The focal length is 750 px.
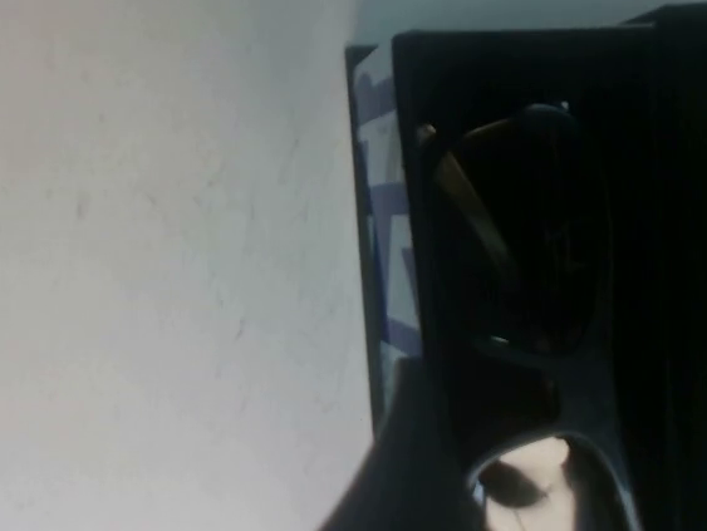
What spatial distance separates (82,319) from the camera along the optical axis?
7.04 inches

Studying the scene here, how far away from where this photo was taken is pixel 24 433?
0.580 feet

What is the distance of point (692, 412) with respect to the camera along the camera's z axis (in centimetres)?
18.4

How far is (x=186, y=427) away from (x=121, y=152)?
2.72 inches

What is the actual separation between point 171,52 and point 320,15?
0.125ft

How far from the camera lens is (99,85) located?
0.18 m

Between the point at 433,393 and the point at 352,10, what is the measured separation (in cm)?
12.2

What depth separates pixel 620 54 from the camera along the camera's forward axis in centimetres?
19.1

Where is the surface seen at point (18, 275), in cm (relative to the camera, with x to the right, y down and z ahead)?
(-7.8, 0.2, 17.5)

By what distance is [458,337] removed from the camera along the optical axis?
0.18 m

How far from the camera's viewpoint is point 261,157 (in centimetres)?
18.8

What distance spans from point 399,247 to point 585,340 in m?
0.05

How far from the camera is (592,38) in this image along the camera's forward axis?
0.622 ft

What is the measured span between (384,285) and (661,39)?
0.09 m

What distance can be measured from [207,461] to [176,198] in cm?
6.6

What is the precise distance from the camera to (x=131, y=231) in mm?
181

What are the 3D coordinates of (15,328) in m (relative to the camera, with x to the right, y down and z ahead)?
(-0.079, 0.015, 0.175)

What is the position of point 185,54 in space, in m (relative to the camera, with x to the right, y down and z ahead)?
(-0.041, -0.051, 0.182)
